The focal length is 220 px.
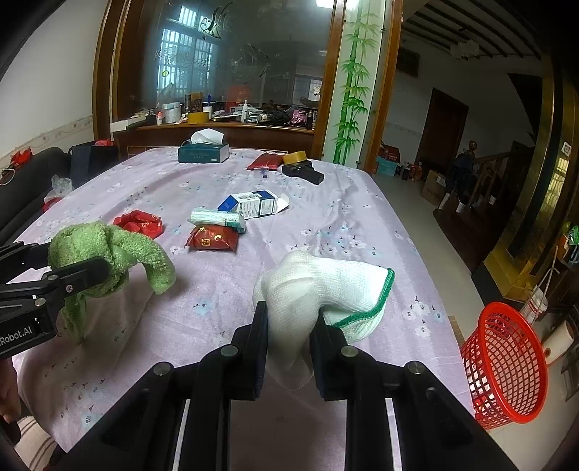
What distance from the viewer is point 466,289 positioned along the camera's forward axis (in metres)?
1.429

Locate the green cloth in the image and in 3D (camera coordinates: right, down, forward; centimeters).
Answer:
(105, 254), at (-13.0, 0.3, 12.2)

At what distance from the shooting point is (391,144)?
143.81 inches

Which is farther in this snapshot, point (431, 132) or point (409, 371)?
point (431, 132)

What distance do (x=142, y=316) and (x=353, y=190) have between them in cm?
54.0

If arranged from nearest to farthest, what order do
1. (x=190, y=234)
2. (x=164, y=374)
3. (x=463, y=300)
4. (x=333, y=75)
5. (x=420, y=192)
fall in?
(x=164, y=374)
(x=190, y=234)
(x=333, y=75)
(x=463, y=300)
(x=420, y=192)

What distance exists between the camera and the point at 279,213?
15.84 inches

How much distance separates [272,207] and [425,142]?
4673mm

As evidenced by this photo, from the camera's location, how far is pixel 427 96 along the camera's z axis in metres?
2.898

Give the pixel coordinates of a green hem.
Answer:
(375,308)

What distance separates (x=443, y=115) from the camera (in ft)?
9.847

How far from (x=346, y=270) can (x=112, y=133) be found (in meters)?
1.567

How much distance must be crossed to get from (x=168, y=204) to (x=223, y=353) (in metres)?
0.402

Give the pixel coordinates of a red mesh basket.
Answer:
[502, 366]

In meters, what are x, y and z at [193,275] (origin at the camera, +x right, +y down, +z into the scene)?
(-0.113, 0.031, 0.256)

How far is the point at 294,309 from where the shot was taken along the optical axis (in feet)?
0.321

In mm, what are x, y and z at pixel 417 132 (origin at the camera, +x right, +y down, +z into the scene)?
(2642, -2346, 3400)

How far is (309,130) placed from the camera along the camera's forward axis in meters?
0.871

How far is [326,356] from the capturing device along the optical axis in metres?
0.077

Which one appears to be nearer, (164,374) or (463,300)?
(164,374)
